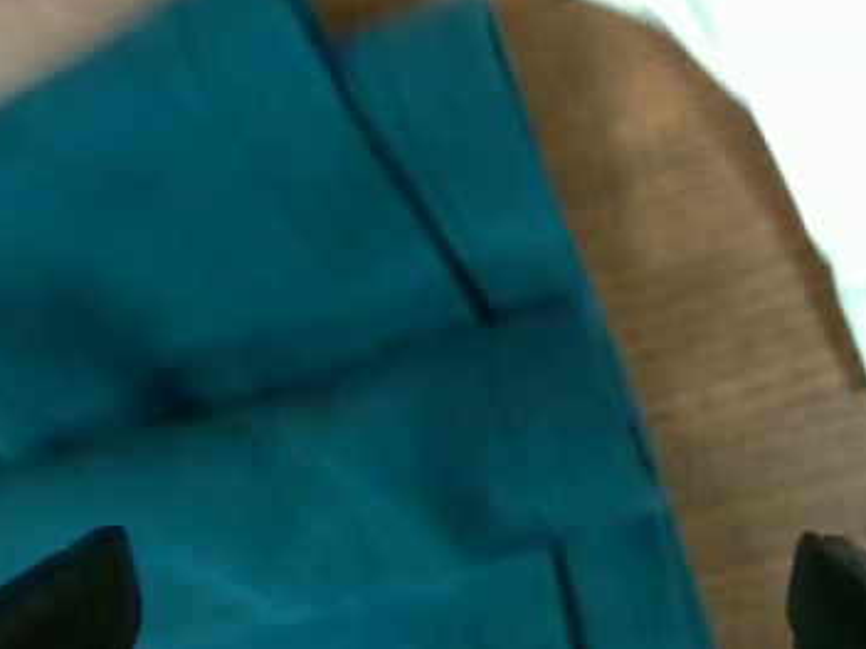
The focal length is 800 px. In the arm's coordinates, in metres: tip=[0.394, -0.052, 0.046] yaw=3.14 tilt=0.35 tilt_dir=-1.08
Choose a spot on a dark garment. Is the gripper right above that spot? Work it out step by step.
Dark garment: pixel (196, 314)
Spot straight below the gripper: (527, 440)
Error right in the picture ~ -0.065 m
Error up in the picture ~ 0.019 m
Picture right, in the arm's axes = (cos(yaw), sin(yaw)) = (cos(3.14), sin(3.14)) = (-1.000, 0.002)
Picture up, in the arm's axes = (-sin(yaw), cos(yaw)) = (-0.002, -1.000)
Move = error right * picture right + error up * picture up = -0.065 * (-1.000, 0.002) + 0.019 * (-0.002, -1.000) = (0.065, -0.019) m
Goal = tip + move = (0.394, -0.052) + (0.065, -0.019) = (0.459, -0.071) m
Length of the move = sqrt(0.065**2 + (-0.019)**2) = 0.068 m
Lined up (within 0.02 m)? 0.068 >= 0.02, so no
